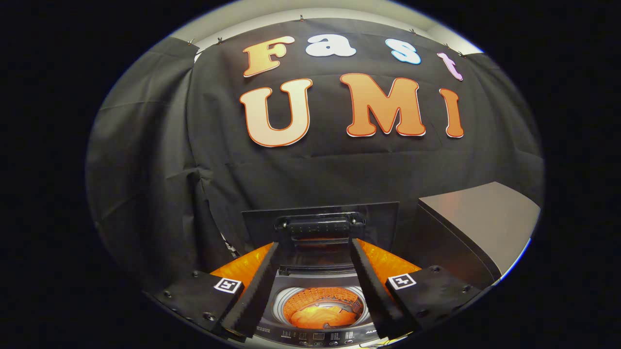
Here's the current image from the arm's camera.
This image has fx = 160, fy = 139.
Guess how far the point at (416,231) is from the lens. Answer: 33.2 centimeters or so.
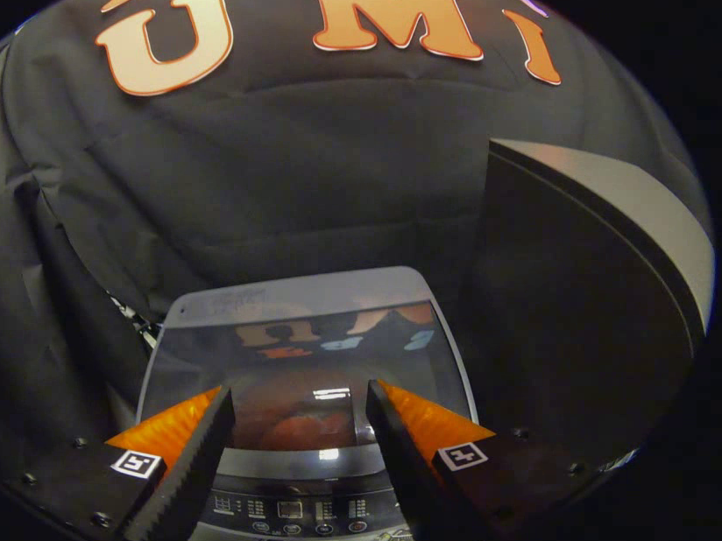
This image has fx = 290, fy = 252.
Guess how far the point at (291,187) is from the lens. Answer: 43.0 centimeters or so.
